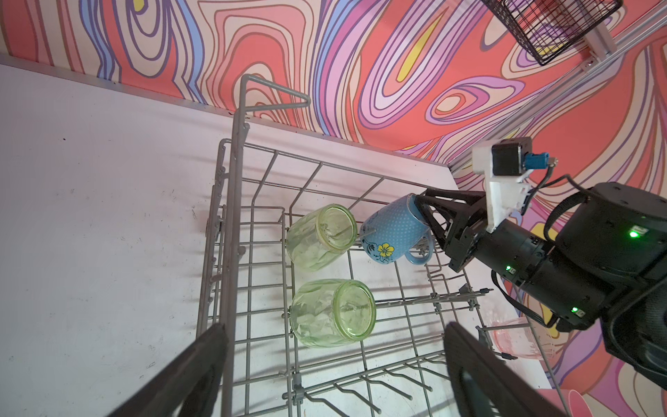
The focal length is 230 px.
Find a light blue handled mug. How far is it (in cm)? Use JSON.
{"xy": [394, 228], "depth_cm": 35.3}
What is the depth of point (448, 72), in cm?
56.3
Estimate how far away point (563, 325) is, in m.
0.24
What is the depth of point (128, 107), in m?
0.39
